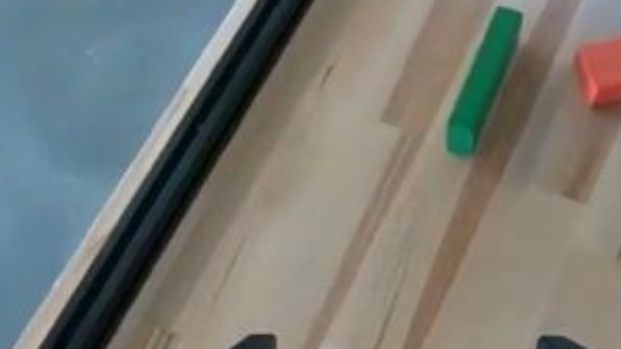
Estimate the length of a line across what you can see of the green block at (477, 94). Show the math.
True size ≈ 8.1 cm
Edges: (455, 152), (511, 9)
Size in the image = √((511 − 455)² + (152 − 9)²) = 154 px
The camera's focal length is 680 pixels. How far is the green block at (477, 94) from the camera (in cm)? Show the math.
Distance = focal length × true size ÷ size in the image = 680 × 8.1 ÷ 154 = 35.8 cm
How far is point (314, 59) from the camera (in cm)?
38.0
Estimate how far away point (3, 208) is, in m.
1.427
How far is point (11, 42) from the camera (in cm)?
160.0
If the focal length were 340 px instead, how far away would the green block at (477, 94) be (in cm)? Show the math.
Distance = focal length × true size ÷ size in the image = 340 × 8.1 ÷ 154 = 17.9 cm
